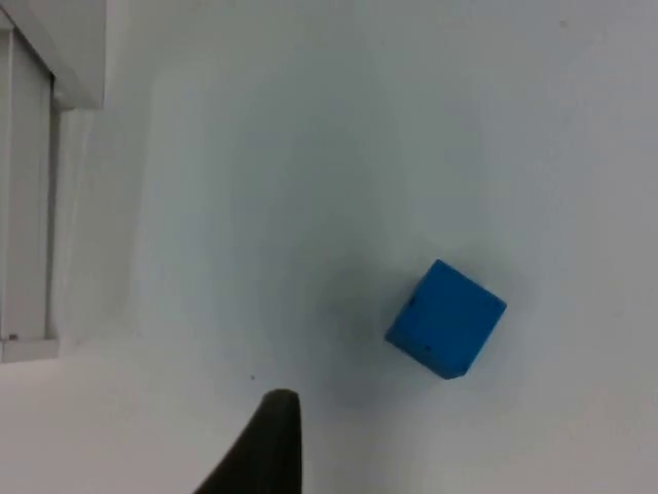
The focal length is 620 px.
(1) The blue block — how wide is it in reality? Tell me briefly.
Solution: I'd put it at 4.8 centimetres.
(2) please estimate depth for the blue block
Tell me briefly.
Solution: I'd say 35.5 centimetres.
